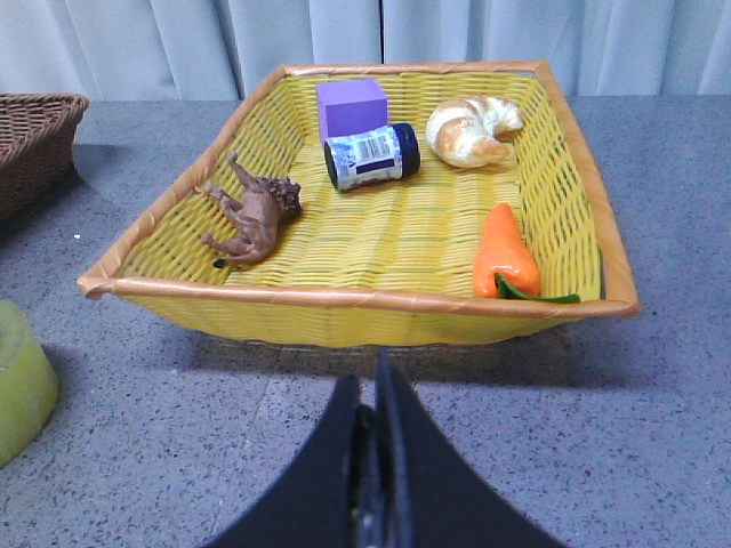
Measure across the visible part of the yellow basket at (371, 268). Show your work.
Actual size ≈ 30.1 cm
Edge pixels: (147, 209), (607, 200)
Size in pixels = √((607 − 147)² + (209 − 200)²) = 460 px
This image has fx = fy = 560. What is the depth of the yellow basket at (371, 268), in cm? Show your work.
Depth = focal length × actual size / size in pixels = 560 × 30.1 / 460 = 36.6 cm
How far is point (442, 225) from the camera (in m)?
0.454
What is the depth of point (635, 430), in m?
0.295
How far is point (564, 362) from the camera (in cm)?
33.7
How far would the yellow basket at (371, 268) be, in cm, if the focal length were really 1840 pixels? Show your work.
Depth = focal length × actual size / size in pixels = 1840 × 30.1 / 460 = 120.4 cm
